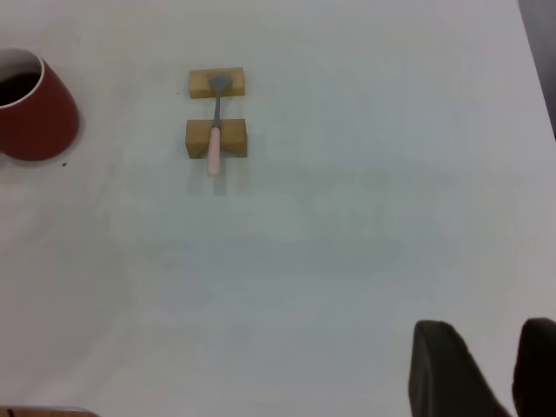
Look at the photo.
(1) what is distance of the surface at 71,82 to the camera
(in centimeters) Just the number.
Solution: 61.0
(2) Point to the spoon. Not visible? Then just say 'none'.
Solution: 214,131
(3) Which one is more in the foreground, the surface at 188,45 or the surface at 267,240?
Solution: surface at 267,240
